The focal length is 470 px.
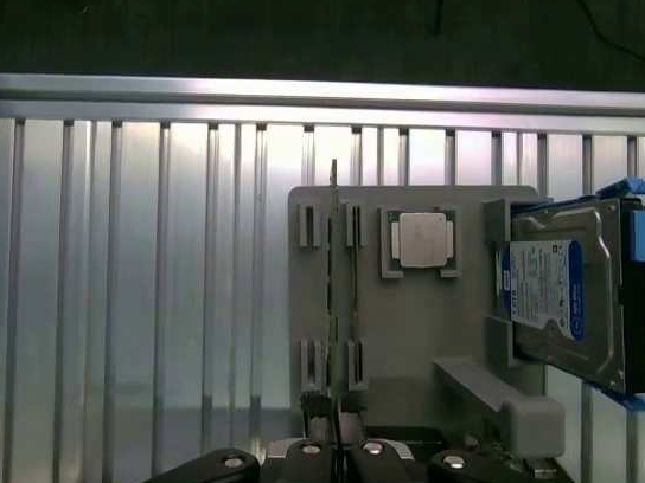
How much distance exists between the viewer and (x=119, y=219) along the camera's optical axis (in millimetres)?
377

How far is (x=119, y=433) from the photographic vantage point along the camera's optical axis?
1.226 feet

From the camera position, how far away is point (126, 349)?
0.375 m

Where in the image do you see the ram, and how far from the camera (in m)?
(334, 269), 0.378 m

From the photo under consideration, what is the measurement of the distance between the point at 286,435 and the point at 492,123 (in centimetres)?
31.3

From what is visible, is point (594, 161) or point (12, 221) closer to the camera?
point (12, 221)

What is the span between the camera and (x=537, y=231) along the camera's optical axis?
1.042 ft

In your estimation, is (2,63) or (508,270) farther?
(2,63)

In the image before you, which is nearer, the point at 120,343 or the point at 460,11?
the point at 120,343

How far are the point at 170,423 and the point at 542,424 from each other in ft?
0.908

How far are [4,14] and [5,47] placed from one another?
0.091 metres

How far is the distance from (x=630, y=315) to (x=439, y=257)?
5.81 inches

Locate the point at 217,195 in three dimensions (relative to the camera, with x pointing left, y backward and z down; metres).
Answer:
(0.087, -0.384, -0.038)

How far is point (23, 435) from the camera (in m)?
0.369

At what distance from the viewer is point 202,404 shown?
37.8cm

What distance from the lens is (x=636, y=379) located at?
9.45 inches

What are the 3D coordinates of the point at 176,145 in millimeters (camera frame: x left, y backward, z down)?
(121, -382, -80)

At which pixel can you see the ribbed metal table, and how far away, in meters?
(146, 281), 0.377 meters

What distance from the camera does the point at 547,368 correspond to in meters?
0.399
